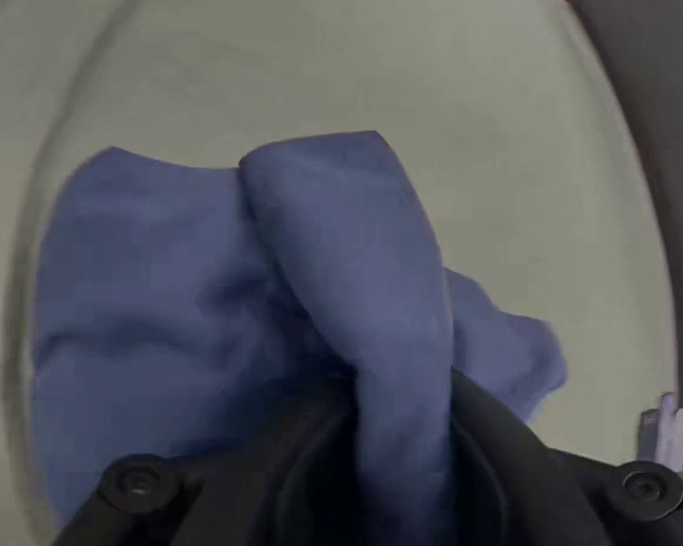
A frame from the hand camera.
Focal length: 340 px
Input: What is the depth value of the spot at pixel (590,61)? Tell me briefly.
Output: In camera coordinates, the spot at pixel (590,61) has a depth of 50.1 cm.
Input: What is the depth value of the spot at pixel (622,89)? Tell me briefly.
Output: In camera coordinates, the spot at pixel (622,89) has a depth of 58.3 cm.
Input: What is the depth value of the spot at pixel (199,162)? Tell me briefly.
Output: In camera coordinates, the spot at pixel (199,162) has a depth of 14.8 cm.
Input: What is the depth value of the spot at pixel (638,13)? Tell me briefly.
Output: In camera coordinates, the spot at pixel (638,13) has a depth of 48.4 cm.
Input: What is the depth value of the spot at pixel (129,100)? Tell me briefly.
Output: In camera coordinates, the spot at pixel (129,100) has a depth of 13.6 cm.
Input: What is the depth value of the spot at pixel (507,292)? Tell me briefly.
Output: In camera coordinates, the spot at pixel (507,292) has a depth of 21.2 cm.
